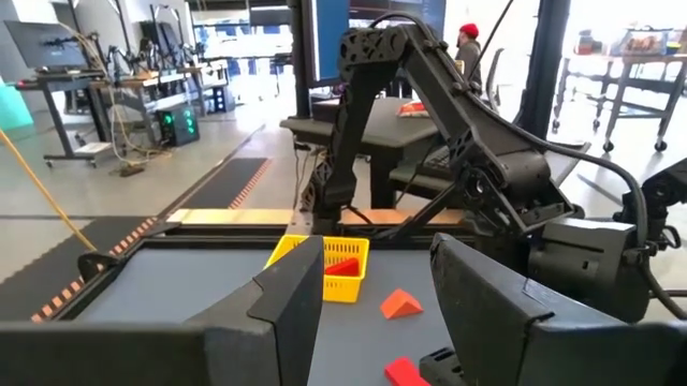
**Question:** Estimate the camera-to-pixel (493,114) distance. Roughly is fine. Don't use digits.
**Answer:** Three hundred twenty-nine millimetres.

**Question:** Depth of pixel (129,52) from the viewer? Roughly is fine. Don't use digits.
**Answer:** Three thousand nine hundred eighty-seven millimetres.

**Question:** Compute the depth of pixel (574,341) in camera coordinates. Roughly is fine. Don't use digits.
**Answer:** Forty-eight millimetres.

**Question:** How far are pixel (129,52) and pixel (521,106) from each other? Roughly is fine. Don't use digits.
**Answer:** Four thousand six hundred seventy-four millimetres.

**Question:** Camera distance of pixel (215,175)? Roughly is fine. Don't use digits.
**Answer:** Three thousand three hundred eighty millimetres.

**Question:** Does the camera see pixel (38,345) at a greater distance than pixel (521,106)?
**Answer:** No.

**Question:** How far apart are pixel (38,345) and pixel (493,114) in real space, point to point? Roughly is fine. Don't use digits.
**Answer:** Three hundred fifty-three millimetres.

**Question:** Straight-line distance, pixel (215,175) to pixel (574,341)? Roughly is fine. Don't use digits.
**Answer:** Three thousand five hundred eighty-six millimetres.

